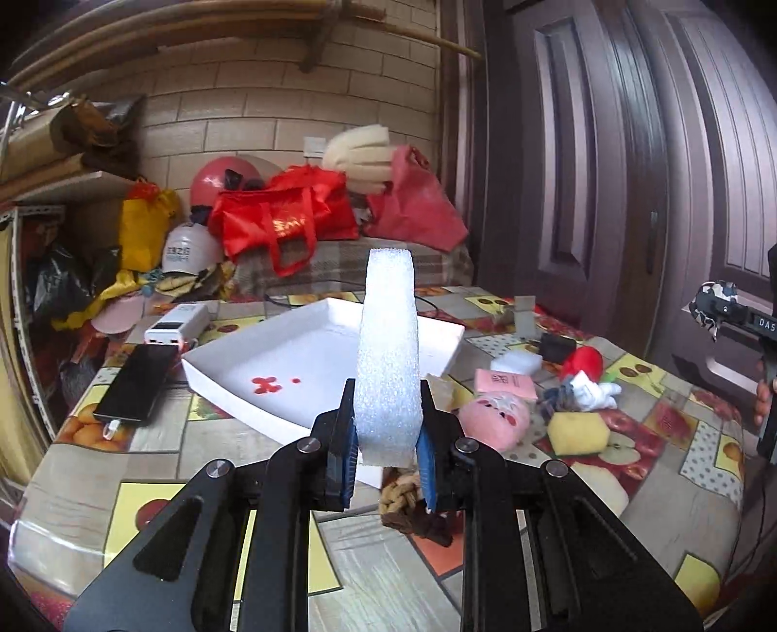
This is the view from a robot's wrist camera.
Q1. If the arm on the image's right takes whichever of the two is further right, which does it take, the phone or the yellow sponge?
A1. the yellow sponge

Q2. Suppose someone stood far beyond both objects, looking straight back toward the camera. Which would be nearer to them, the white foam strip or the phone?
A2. the phone

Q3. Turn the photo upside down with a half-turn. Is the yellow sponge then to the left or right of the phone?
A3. left

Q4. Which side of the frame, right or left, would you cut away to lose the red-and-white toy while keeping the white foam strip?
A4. right

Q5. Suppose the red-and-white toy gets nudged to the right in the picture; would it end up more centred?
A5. no

